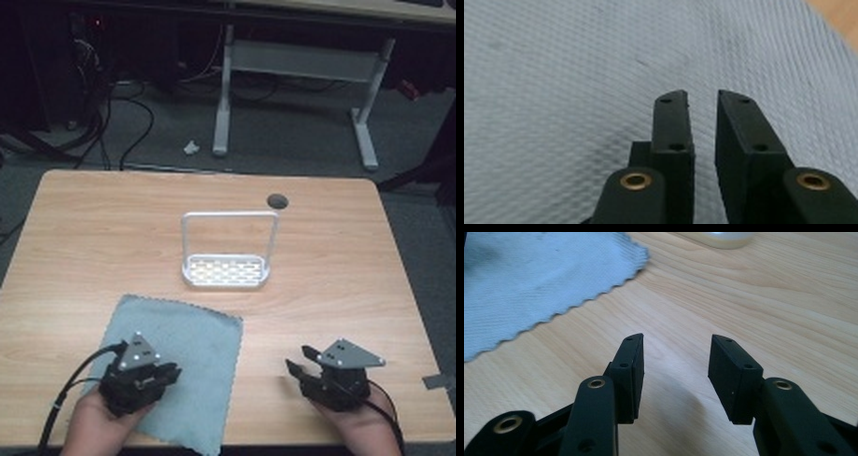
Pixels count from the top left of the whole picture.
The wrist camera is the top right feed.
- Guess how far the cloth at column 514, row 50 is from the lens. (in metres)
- 0.166 meters
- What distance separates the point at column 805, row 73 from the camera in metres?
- 0.175 meters
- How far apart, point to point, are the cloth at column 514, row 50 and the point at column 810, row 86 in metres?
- 0.135 meters
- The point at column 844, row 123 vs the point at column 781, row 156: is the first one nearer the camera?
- No
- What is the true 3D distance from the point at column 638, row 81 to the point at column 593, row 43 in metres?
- 0.029 meters
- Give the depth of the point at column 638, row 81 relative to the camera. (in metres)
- 0.165 meters
